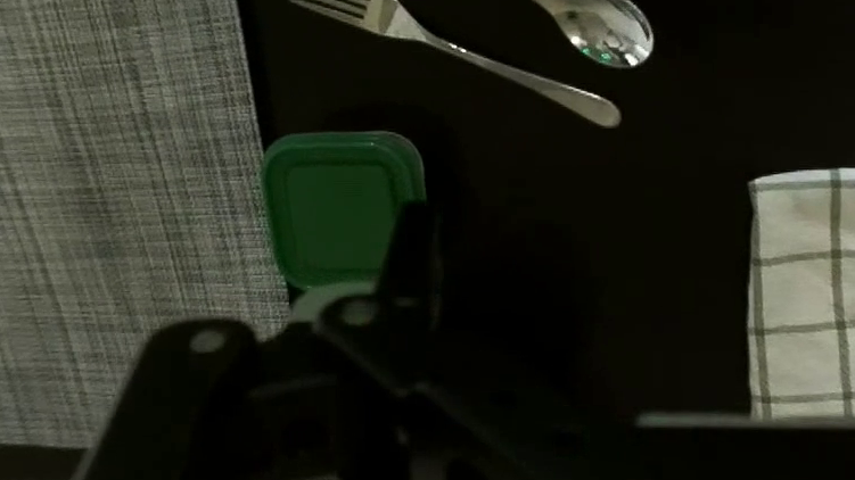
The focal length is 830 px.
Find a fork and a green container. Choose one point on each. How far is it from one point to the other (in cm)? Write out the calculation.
Fork: pixel (344, 1), depth: about 43.8 cm
Green container: pixel (344, 178), depth: about 43.1 cm
Offset across the image: about 9.2 cm
Depth offset = 43.8 - 43.1 = 0.7 cm
Total distance = sqrt(offset across the image^2 + depth offset^2) = sqrt(9.2^2 + 0.7^2) = 9.2 cm
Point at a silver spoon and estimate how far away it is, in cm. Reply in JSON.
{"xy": [602, 21], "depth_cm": 40.4}
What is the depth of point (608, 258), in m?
0.449
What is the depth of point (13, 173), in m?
0.512
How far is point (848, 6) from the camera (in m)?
0.386
